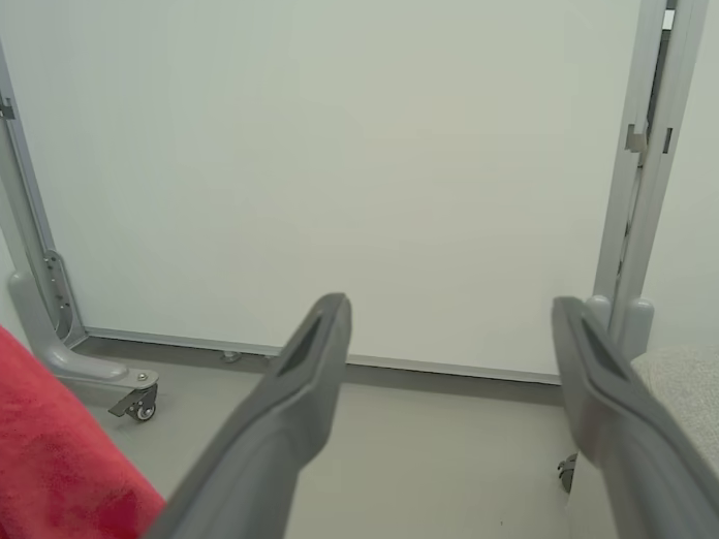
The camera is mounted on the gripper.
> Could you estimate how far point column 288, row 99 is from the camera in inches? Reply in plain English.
The range from the camera to point column 288, row 99 is 30.4 inches.
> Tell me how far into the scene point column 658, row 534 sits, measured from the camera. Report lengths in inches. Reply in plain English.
The distance between the camera and point column 658, row 534 comes out to 2.3 inches.
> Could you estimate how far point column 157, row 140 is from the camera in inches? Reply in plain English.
The distance between the lens and point column 157, row 140 is 33.8 inches.
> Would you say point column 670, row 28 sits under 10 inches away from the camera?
no
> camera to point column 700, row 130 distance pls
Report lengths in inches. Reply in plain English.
Looking through the camera, point column 700, row 130 is about 24.8 inches away.
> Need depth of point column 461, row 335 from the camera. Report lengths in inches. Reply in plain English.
Measured from the camera, point column 461, row 335 is 33.6 inches away.
